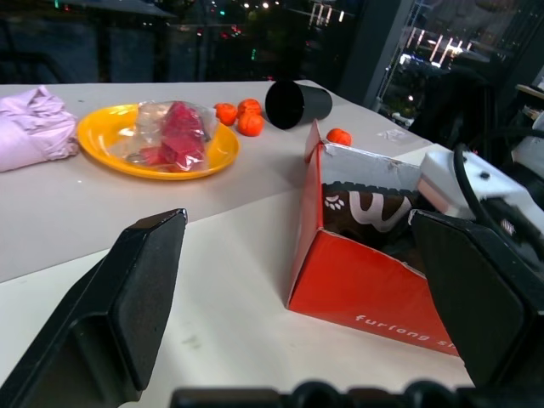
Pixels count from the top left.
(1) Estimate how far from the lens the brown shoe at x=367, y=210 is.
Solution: 0.277 metres
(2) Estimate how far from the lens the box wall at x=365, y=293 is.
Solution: 0.227 metres
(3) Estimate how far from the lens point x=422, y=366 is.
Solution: 0.236 metres
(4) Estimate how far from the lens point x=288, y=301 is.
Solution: 0.249 metres
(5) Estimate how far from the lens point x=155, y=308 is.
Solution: 0.076 metres
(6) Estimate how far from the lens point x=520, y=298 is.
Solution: 0.060 metres
